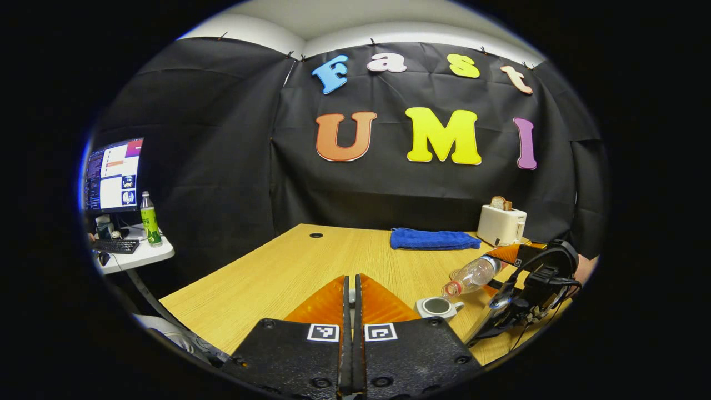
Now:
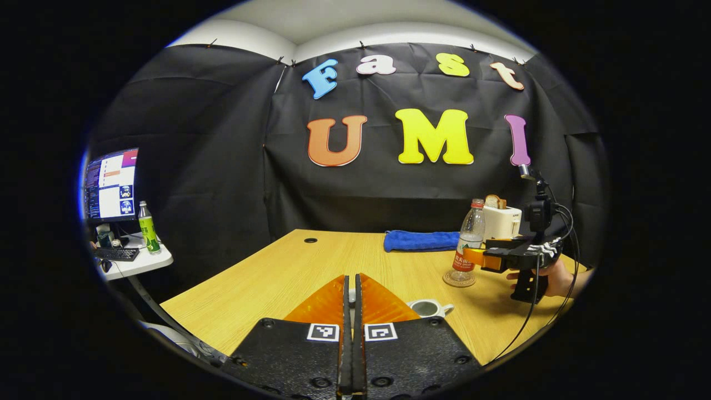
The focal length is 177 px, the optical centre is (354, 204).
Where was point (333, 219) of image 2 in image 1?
[339, 215]
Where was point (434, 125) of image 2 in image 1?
[444, 125]
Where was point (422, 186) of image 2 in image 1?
[430, 184]
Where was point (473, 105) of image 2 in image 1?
[483, 106]
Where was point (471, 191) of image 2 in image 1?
[478, 192]
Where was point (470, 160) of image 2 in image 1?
[478, 160]
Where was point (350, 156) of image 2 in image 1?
[359, 152]
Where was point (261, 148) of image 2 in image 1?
[269, 141]
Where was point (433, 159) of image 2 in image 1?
[442, 158]
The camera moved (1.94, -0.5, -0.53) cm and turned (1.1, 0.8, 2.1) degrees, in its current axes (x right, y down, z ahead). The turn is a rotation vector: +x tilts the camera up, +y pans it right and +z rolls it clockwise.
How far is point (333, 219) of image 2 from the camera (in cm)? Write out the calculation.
In image 1: (339, 215)
Lens distortion: small
Corrected for the turn = (339, 215) rotated by (-1.1, -0.8, -2.1) degrees = (337, 219)
Parallax in x = 337 − 333 = 4 px, too small to triangulate
Estimated depth ≈ 83.5 cm
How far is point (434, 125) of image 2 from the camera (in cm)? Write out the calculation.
In image 1: (444, 125)
Lens distortion: too large to triangulate
Estimated depth ≈ 66.4 cm
